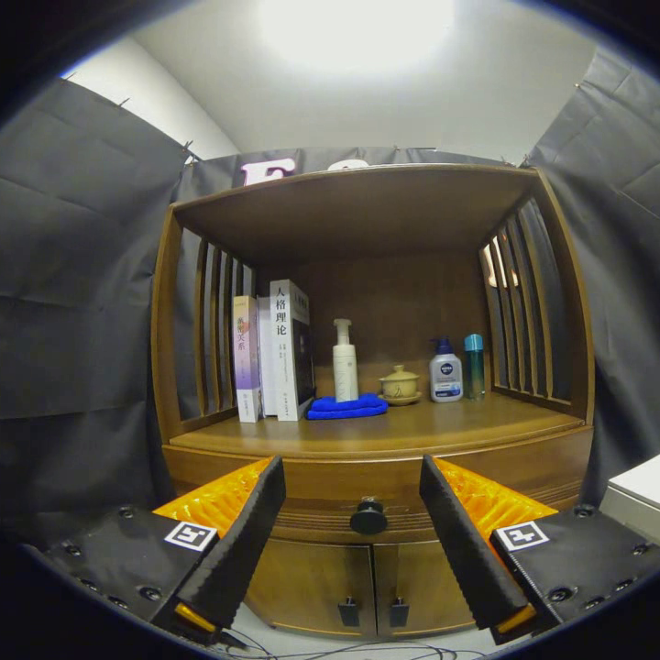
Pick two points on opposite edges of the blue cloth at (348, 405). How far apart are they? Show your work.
Actual span ≈ 12.7 cm
Edge pixels: (309, 409), (387, 403)
Span in pixels = √((387 − 309)² + (409 − 403)²) = 78 px
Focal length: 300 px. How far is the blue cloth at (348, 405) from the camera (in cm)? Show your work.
Depth = focal length × actual span ÷ span in pixels = 300 × 12.7 ÷ 78 = 48.8 cm
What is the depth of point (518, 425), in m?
0.323
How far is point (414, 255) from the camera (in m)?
0.659
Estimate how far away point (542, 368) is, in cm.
40.0
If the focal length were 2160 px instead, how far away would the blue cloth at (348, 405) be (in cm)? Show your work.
Depth = focal length × actual span ÷ span in pixels = 2160 × 12.7 ÷ 78 = 351.7 cm
